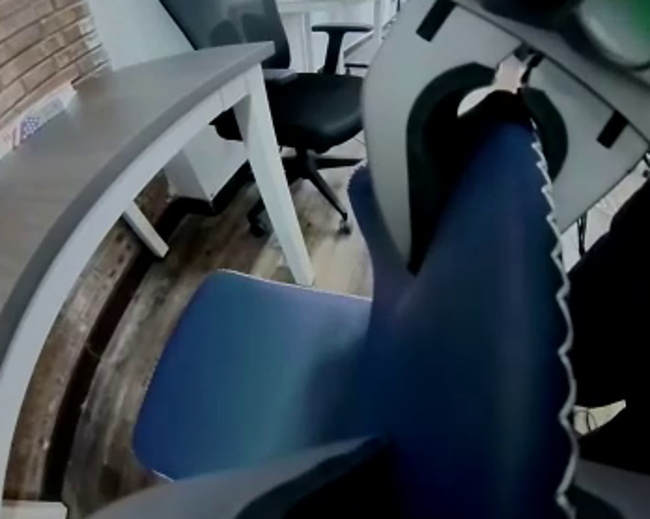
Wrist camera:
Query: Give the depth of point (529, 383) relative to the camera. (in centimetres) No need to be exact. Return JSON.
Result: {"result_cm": 5}
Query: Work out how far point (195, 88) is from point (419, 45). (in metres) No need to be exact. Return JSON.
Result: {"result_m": 0.41}
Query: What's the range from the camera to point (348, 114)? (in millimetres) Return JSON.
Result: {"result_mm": 885}
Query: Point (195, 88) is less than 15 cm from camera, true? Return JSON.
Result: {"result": false}
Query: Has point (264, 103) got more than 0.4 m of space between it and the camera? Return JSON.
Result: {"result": true}
